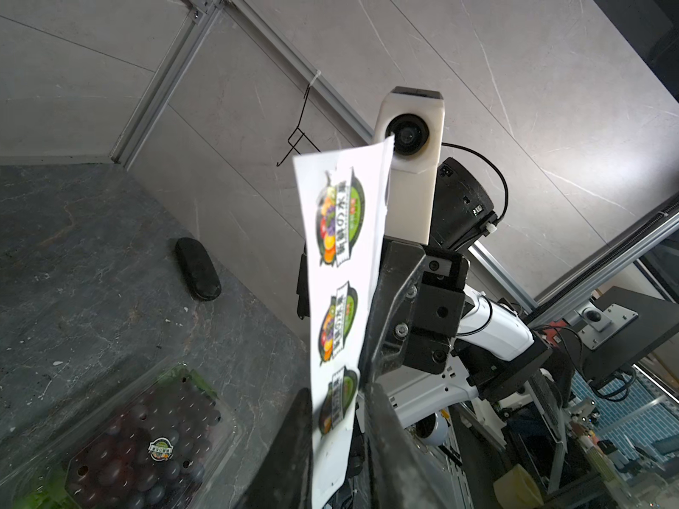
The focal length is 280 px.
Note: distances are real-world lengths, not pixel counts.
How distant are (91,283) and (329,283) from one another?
0.569m

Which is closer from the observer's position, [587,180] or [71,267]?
[71,267]

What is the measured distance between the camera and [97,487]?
0.285 meters

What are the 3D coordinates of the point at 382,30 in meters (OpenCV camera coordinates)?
(0.095, -0.459, 0.604)

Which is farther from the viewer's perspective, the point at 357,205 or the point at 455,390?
the point at 455,390

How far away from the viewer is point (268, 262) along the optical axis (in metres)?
0.796

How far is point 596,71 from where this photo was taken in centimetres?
56.4

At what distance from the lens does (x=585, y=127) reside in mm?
594

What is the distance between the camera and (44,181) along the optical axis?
52.9 cm

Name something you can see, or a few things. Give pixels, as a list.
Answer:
- clear purple-grape punnet [131,440]

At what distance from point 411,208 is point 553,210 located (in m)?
0.666

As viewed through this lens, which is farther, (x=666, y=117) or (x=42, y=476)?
(x=666, y=117)

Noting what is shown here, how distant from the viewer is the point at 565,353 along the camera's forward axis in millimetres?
679

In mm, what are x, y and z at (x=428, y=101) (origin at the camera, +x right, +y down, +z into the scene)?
(43, -69, 134)

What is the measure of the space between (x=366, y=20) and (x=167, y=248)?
0.644 metres

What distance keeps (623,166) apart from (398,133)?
0.749 meters

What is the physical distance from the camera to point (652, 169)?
0.593 m

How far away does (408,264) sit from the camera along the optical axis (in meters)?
0.145
